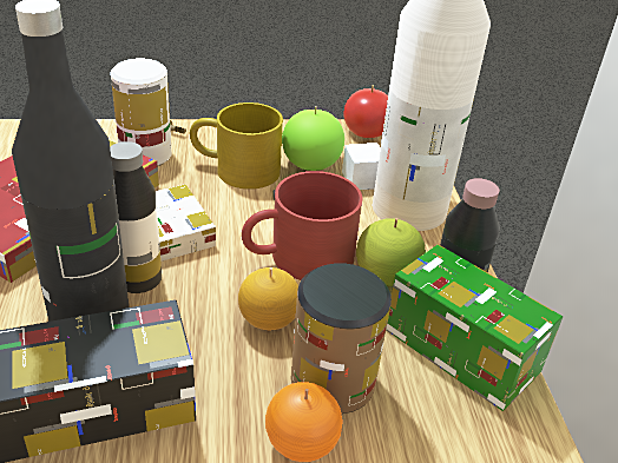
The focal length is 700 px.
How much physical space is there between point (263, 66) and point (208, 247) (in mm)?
1875

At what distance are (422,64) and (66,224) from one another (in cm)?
36.7

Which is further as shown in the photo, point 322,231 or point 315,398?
point 322,231

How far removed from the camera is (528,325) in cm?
59.4

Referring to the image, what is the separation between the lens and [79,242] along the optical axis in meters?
0.572

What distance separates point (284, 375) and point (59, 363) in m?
0.197

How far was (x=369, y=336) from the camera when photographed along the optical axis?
542 mm

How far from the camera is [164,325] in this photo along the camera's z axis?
565 mm

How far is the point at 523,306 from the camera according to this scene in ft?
2.006

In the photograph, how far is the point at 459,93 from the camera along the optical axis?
2.314ft

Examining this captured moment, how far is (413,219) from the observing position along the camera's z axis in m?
0.796

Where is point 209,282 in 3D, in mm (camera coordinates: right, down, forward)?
(-102, 52, 715)

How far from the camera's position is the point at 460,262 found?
65.3cm

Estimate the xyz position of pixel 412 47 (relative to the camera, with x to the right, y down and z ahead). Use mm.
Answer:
(100, -179, 687)

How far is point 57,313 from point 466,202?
38.3 centimetres
